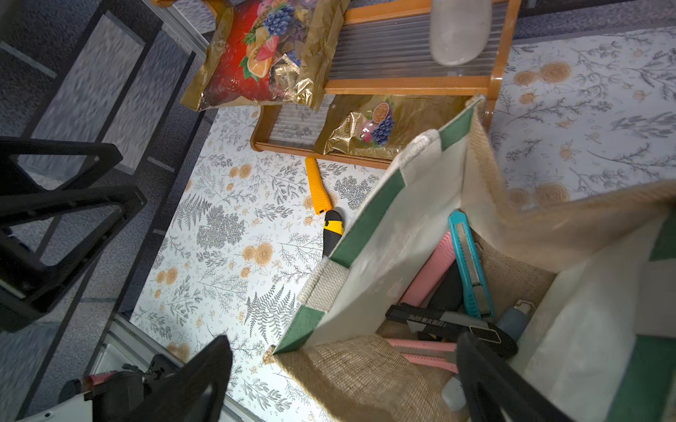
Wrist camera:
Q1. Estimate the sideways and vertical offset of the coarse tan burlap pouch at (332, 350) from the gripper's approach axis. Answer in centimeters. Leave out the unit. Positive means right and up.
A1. (-1.0, -12.0)

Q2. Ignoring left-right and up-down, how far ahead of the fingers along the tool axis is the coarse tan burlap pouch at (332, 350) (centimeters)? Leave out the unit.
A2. 8.3

